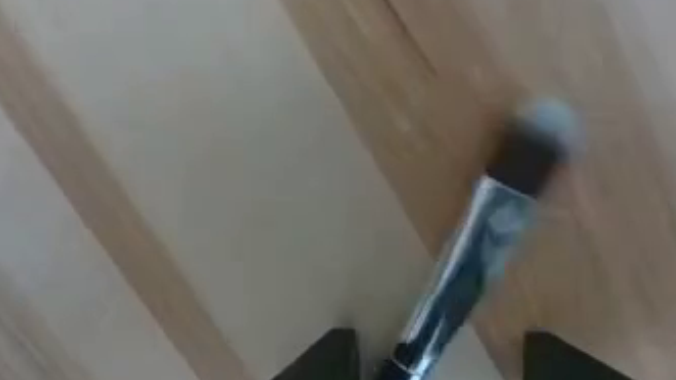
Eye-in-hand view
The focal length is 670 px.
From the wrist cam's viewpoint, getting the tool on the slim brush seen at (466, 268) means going up.
